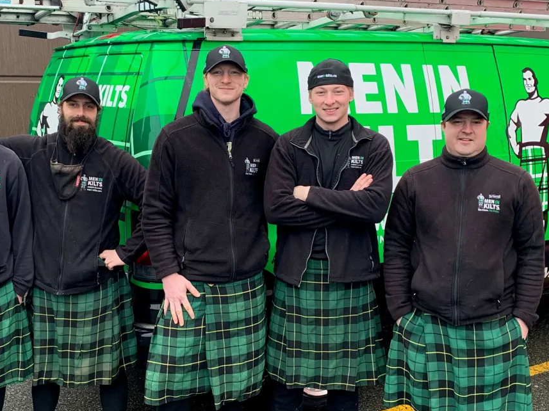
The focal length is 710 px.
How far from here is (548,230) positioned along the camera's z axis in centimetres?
475

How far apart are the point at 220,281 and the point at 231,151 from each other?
56 centimetres

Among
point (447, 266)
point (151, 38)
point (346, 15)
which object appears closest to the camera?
point (447, 266)

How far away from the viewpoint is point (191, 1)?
11.3 feet

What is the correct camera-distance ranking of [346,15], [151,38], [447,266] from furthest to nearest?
[346,15] > [151,38] > [447,266]

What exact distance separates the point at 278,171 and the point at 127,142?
935 millimetres

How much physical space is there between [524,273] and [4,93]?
855 centimetres

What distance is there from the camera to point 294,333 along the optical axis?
10.3 feet

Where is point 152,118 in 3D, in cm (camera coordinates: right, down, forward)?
(-60, -42, 343)

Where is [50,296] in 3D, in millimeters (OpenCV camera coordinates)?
(-1040, 420, 3239)

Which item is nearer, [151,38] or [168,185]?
[168,185]

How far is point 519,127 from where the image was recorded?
4.63 meters

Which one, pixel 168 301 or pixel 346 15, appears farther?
pixel 346 15

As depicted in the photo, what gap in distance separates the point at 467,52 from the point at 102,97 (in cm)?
223

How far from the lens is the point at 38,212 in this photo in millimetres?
3241

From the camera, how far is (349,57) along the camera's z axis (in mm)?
3950

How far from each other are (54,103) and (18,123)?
6.50 metres

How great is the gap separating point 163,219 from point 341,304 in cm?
85

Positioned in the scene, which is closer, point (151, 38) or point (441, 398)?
point (441, 398)

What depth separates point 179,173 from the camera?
3.00 metres

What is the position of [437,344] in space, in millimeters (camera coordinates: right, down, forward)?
(668, 576, 3011)

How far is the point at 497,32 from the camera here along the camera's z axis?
5649mm

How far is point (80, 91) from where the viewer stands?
3118 millimetres
